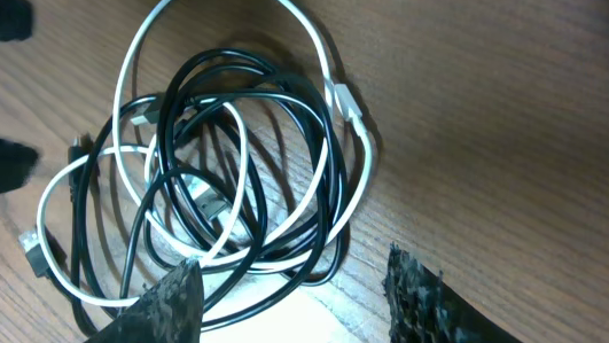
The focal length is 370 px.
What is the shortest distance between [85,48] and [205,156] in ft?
0.325

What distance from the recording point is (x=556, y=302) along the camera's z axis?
0.507 ft

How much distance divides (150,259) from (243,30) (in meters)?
0.130

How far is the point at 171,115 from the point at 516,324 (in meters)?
0.174

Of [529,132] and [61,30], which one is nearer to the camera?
[529,132]

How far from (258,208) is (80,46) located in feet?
0.472

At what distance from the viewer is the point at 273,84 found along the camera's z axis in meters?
0.173

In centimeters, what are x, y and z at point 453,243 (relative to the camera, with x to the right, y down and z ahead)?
(6.3, 3.1, 16.3)

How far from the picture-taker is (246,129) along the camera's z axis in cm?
16.6

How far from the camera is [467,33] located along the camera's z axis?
0.158 metres

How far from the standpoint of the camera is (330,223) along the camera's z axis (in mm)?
160

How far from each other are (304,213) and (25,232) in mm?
177

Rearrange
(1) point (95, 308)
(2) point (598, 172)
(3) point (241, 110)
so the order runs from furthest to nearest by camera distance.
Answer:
(1) point (95, 308) > (3) point (241, 110) > (2) point (598, 172)

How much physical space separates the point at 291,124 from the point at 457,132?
7.3 cm

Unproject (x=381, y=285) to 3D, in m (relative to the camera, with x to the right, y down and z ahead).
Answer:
(0.034, 0.051, 0.170)

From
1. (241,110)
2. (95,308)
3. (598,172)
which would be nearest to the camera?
(598,172)

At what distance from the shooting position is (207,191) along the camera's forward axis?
18.6 centimetres

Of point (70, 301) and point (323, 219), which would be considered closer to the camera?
point (323, 219)

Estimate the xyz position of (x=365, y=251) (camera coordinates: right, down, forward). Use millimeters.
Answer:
(27, 36, 171)

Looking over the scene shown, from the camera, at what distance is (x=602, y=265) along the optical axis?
0.150 m

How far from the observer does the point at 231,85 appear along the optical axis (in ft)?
0.602

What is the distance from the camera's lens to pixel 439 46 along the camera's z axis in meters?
0.161
